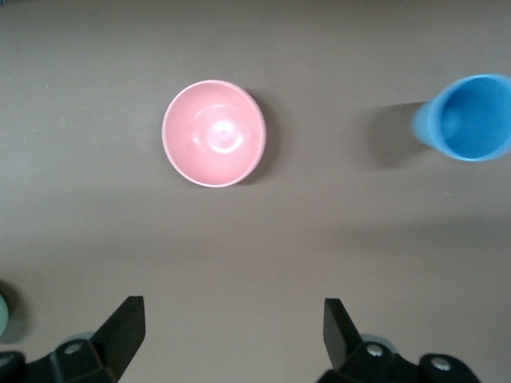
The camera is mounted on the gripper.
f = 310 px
The sideways correction needed to align the end effector with the pink bowl at (213, 131) is 0.049 metres to the left.
To be level with the pink bowl at (213, 131), the gripper must still advance 0.290 metres.
